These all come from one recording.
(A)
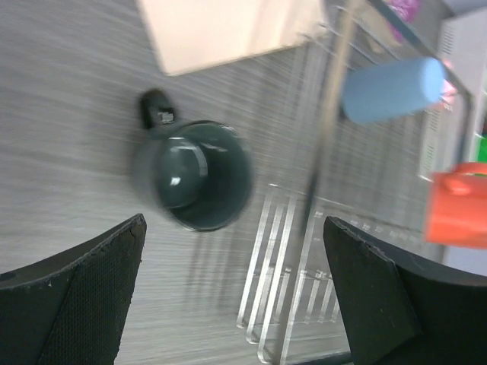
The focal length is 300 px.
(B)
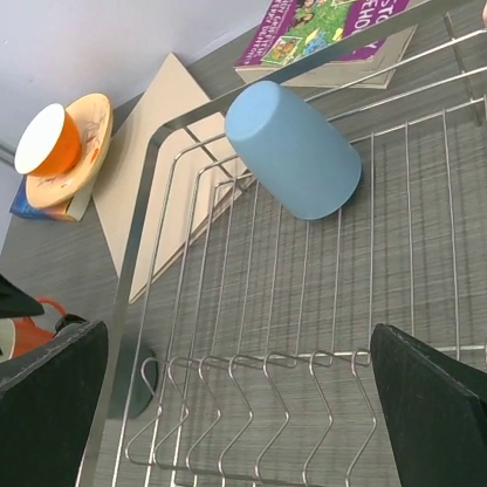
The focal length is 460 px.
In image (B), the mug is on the left.
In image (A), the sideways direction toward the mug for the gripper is right.
